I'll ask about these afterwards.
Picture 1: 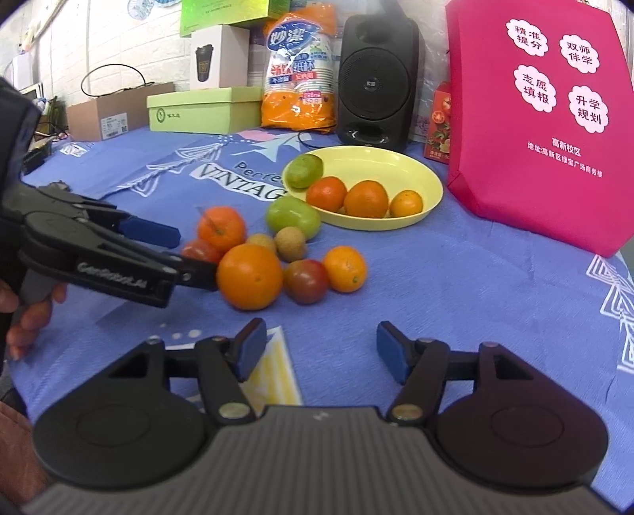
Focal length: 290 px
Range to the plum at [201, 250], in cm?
The depth is 19.3 centimeters.
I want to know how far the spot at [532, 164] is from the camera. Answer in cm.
It's 26.4 centimeters away.
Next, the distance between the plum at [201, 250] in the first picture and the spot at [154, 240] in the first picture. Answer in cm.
About 6.2 centimeters.
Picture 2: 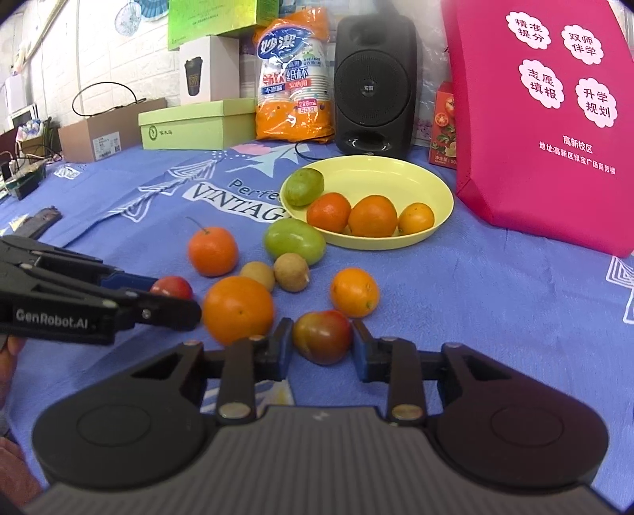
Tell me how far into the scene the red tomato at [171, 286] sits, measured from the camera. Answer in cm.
16.7 centimeters, roughly.
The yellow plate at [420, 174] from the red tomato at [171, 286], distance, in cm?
Straight line: 29.9 centimeters.
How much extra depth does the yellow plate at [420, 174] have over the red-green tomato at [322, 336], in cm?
21.3 centimeters more distance.
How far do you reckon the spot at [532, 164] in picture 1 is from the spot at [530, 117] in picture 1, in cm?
I'd say 6.4 centimeters.
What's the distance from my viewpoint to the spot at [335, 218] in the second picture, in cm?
About 24.8 centimeters.
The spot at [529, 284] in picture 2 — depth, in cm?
Somewhere near 20.3 centimeters.
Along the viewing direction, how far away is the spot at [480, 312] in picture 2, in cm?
Somewhere near 18.3 centimeters.
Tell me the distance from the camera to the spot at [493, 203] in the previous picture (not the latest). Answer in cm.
The camera is 27.7 centimeters from the spot at [493, 203] in the previous picture (not the latest).
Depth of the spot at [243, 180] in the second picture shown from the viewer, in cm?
About 36.9 centimeters.
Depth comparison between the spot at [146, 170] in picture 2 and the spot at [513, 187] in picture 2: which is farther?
the spot at [146, 170] in picture 2
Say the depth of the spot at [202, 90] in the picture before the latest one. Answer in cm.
Depth: 47.8 centimeters.
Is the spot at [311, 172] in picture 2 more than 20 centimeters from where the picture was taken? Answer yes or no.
yes
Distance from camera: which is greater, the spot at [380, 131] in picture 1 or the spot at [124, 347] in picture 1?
The spot at [380, 131] in picture 1 is the farther one.
